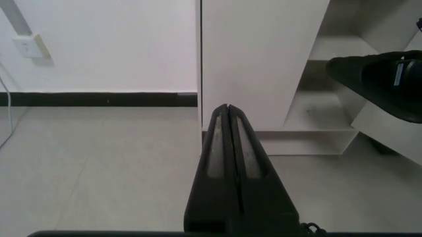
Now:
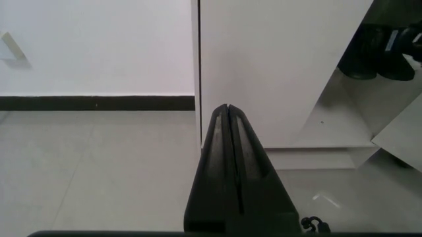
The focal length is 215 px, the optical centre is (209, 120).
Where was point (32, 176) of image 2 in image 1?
[51, 160]
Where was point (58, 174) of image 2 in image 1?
[74, 158]
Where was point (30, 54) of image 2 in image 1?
[55, 54]
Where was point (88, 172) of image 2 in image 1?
[101, 157]
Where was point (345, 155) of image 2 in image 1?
[330, 142]
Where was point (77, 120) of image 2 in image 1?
[90, 114]
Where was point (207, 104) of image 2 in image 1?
[208, 87]
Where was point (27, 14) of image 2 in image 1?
[57, 20]
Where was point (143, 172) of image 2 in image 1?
[150, 157]
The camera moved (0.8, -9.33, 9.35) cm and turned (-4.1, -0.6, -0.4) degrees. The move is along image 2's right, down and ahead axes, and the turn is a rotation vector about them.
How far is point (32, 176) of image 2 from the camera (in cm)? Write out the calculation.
Match in image 1: (51, 160)
Lens distortion: small
Without the rotation = (51, 160) rotated by (4.1, 0.6, 0.4) degrees = (56, 143)
Disparity in y = 143 − 176 = -33 px
Pixels from centre = 143 − 120 = 23 px
Depth = (focal length × move down − pixels from centre × move ahead) / disparity = (215 × (-9.33) − 23 × 9.35) / (-33) = (-2005.95 − 215.05) / (-33) = -2221 / (-33) = 67.3 cm
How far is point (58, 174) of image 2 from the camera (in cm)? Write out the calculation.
Match in image 1: (74, 158)
Lens distortion: small
Without the rotation = (74, 158) rotated by (4.1, 0.6, 0.4) degrees = (78, 141)
Disparity in y = 141 − 174 = -33 px
Pixels from centre = 141 − 120 = 21 px
Depth = (focal length × move down − pixels from centre × move ahead) / disparity = (215 × (-9.33) − 21 × 9.35) / (-33) = (-2005.95 − 196.35) / (-33) = -2202.3 / (-33) = 66.7 cm
